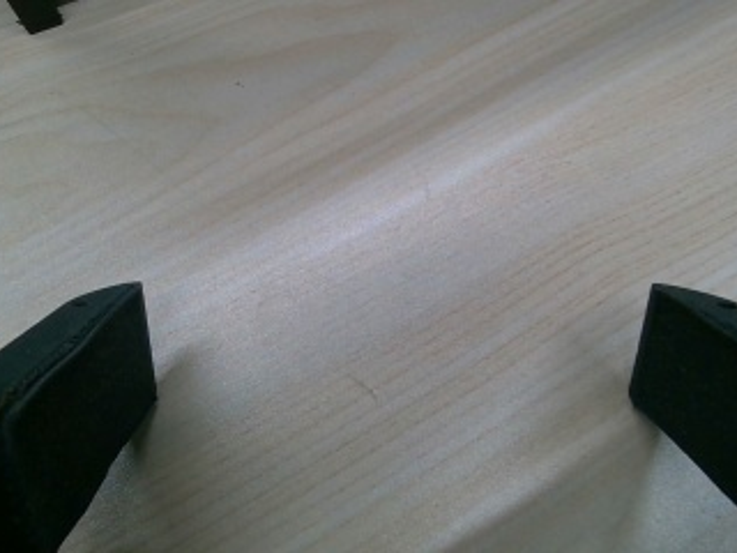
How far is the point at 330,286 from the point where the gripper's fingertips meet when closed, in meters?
0.03

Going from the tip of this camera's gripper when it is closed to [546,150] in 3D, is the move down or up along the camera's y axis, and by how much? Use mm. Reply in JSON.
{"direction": "up", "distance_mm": 49}

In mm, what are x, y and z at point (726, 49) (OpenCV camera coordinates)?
(136, -87, 196)

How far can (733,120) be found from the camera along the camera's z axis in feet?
0.58

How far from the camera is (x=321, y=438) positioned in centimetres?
12.1

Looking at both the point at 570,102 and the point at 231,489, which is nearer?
the point at 231,489

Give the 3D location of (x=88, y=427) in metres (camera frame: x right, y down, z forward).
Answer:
(-0.043, 0.023, 0.074)

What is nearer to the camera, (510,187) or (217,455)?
(217,455)

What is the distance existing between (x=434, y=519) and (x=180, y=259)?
9.7 cm

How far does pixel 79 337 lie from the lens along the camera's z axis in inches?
2.88

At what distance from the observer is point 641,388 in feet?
0.36

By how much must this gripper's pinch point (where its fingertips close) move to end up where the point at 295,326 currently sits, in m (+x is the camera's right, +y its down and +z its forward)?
(-0.024, 0.006, 0.022)

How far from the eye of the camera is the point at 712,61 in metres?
0.19

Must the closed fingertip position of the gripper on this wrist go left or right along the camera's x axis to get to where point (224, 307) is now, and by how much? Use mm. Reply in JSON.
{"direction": "left", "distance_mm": 44}

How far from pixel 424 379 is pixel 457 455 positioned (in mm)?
20

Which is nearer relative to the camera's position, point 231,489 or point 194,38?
point 231,489

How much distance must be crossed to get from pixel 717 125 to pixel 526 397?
0.12 metres

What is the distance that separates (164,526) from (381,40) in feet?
0.58

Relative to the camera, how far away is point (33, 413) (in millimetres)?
61

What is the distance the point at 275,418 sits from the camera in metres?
0.12

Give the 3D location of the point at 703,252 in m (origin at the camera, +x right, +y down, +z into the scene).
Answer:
(0.099, -0.007, 0.151)

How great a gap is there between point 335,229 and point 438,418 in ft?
0.20

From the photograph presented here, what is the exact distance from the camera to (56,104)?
172 millimetres

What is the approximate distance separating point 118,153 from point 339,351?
10.1 cm

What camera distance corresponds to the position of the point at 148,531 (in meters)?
0.11
